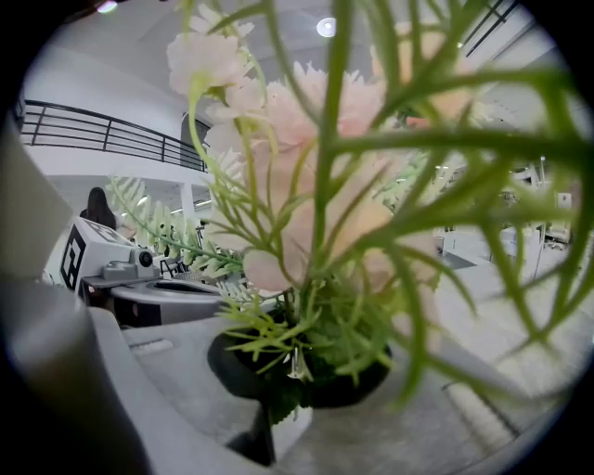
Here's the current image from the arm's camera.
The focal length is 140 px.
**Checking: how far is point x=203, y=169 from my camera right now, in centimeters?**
404.8

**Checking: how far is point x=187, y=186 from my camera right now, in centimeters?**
324.2

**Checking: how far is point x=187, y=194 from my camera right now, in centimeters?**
325.5

